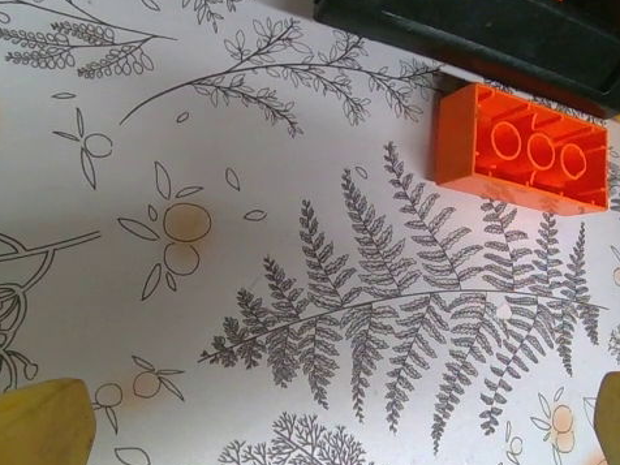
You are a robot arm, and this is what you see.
Between the black bin at x=460, y=24 and the spot at pixel x=534, y=334, the more distant from the lens is the spot at pixel x=534, y=334.
Seen from the camera, of the spot at pixel x=112, y=326 and the spot at pixel x=391, y=265 the further one is the spot at pixel x=391, y=265.
Measured from the camera, the red-orange lego at x=521, y=150 is 16.8 centimetres away.
Between the spot at pixel x=52, y=417 and the spot at pixel x=228, y=296, the one more in the foreground is the spot at pixel x=52, y=417.
